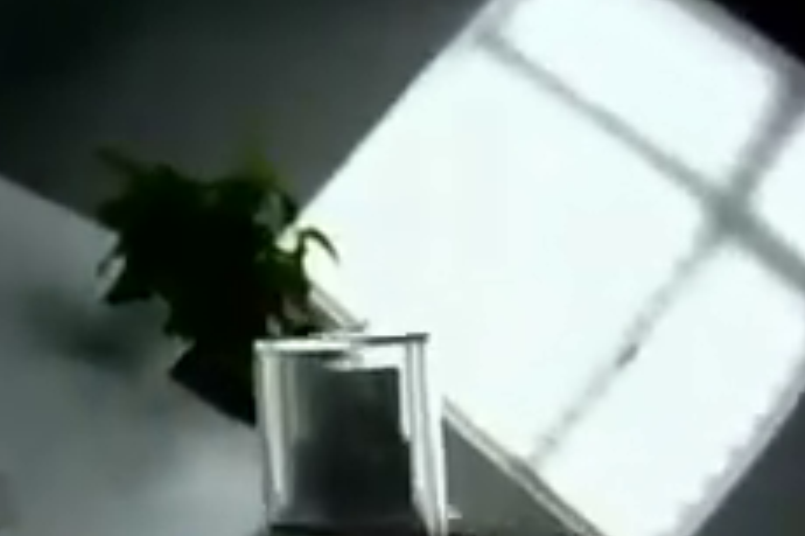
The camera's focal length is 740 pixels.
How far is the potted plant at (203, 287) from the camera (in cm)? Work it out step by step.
Real size ≈ 30.1 cm
Opposite edges: (111, 285), (311, 290)
Apparent size = sqrt((311 - 111)^2 + (290 - 285)^2) = 200 px
Depth = focal length * real size / apparent size = 740 * 30.1 / 200 = 111.4 cm
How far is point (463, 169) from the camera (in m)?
2.49
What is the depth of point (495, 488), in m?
2.17
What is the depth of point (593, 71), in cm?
243.1
